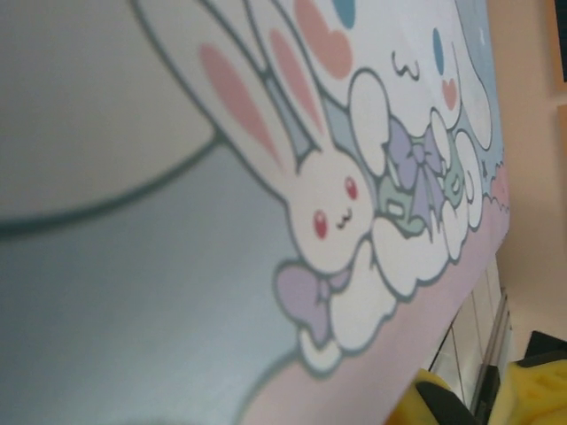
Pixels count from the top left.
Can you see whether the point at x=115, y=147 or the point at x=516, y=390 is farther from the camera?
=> The point at x=516, y=390.
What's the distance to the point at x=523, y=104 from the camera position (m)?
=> 0.528 m.
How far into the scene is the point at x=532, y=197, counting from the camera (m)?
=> 0.545 m.
